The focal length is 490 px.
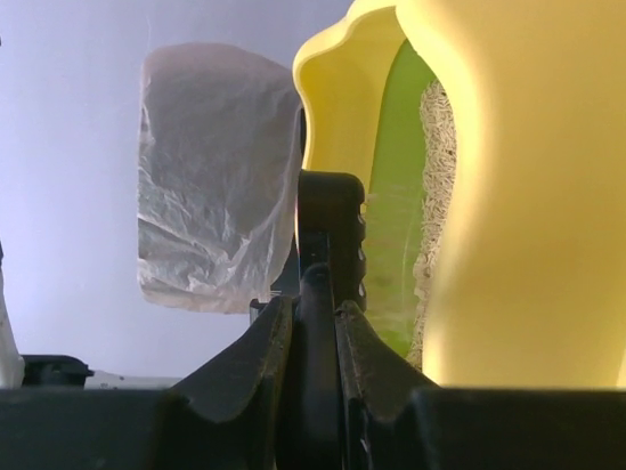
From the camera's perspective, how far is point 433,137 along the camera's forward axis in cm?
38.8

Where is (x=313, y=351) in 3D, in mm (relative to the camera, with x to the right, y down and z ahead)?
(0, 27, 114)

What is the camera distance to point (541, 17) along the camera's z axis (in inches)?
5.72

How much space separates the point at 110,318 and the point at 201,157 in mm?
658

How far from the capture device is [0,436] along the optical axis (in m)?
0.03

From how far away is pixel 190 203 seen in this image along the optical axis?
37.9cm

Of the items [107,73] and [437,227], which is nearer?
[437,227]

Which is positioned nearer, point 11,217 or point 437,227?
point 437,227

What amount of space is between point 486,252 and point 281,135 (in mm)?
270

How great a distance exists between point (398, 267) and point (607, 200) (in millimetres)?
278

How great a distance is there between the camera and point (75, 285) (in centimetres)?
88.5

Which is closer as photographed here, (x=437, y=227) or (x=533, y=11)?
(x=533, y=11)

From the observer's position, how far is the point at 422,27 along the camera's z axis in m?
0.15

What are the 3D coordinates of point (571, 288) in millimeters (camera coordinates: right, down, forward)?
(82, 17, 154)

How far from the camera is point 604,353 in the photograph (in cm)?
15.7

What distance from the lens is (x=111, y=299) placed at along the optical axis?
35.82 inches

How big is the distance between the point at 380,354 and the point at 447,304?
69 millimetres

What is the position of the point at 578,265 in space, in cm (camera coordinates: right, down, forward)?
(8.4, 1.0, 15.3)

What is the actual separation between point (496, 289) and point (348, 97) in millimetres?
246

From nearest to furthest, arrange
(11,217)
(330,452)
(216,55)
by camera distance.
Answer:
1. (330,452)
2. (216,55)
3. (11,217)

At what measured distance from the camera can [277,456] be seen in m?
0.09

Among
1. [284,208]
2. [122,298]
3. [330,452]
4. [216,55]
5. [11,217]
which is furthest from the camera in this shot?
[122,298]

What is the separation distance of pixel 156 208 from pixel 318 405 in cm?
31.4
